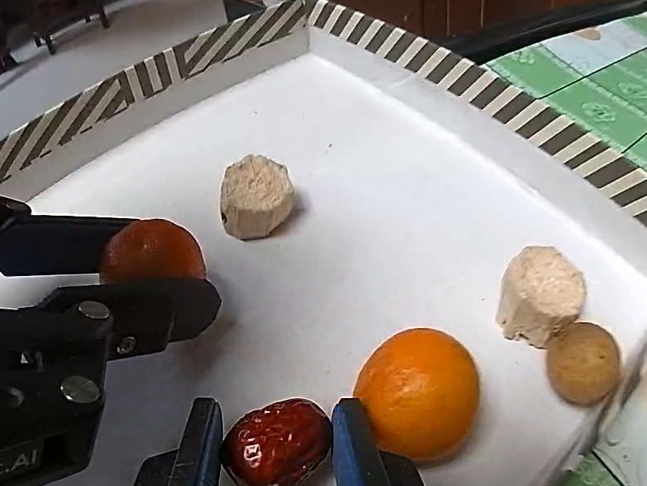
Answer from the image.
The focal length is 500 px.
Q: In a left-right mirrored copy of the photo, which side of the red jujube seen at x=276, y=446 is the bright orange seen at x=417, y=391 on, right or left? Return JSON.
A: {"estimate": "left"}
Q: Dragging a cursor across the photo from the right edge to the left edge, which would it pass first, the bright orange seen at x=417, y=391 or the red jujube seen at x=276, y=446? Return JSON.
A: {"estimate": "the bright orange"}
